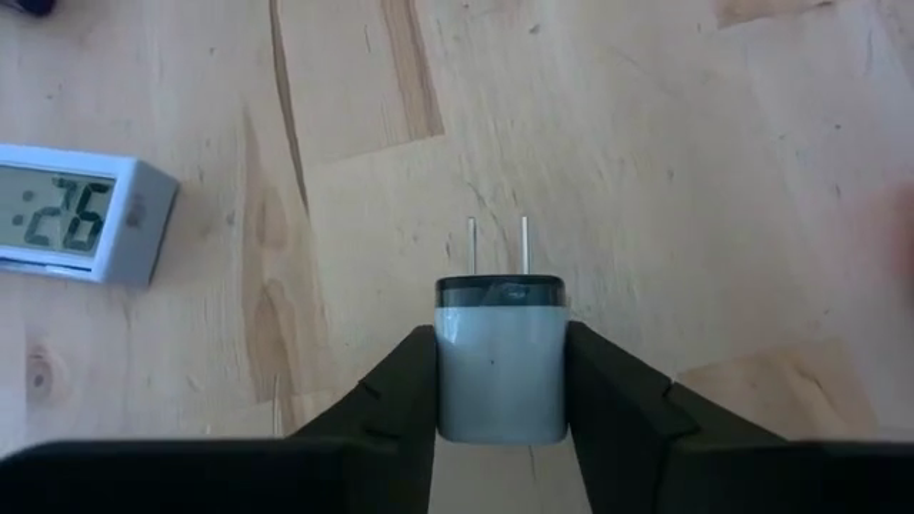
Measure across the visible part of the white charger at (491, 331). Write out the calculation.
Real size: about 2.5 cm
Edges: (436, 331), (564, 331)
Apparent size = 564 - 436 = 128 px
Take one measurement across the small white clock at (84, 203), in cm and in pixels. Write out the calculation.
Real size: about 3.3 cm
Edges: (76, 277), (90, 153)
Apparent size = sqrt((90 - 76)^2 + (277 - 153)^2) = 125 px
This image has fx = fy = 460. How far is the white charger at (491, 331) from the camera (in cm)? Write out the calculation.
Distance = focal length * real size / apparent size = 460 * 2.5 / 128 = 9.0 cm
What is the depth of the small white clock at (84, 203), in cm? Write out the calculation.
Distance = focal length * real size / apparent size = 460 * 3.3 / 125 = 12.1 cm
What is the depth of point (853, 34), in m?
0.129
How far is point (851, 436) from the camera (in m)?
0.105
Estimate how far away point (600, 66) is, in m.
0.133
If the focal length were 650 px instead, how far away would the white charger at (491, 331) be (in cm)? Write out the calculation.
Distance = focal length * real size / apparent size = 650 * 2.5 / 128 = 12.7 cm
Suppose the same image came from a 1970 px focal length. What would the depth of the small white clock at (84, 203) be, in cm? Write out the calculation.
Distance = focal length * real size / apparent size = 1970 * 3.3 / 125 = 52.0 cm
